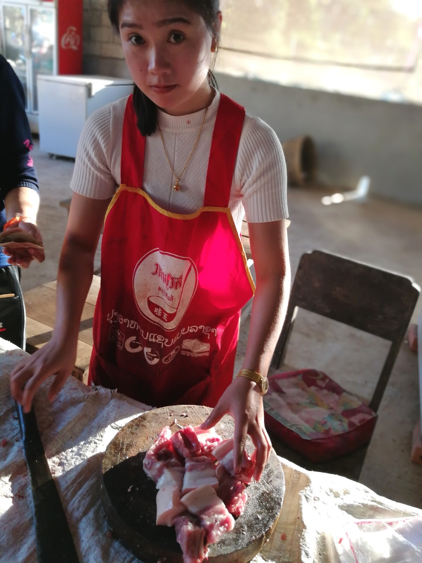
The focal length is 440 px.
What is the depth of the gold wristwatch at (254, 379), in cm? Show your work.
Opposite edges: (239, 370), (268, 389)
Physical size ~ 5.9 cm
Apparent size = sqrt((268 - 239)**2 + (389 - 370)**2) = 35 px
Distance from the camera = focal length * physical size / apparent size = 440 * 5.9 / 35 = 74.2 cm
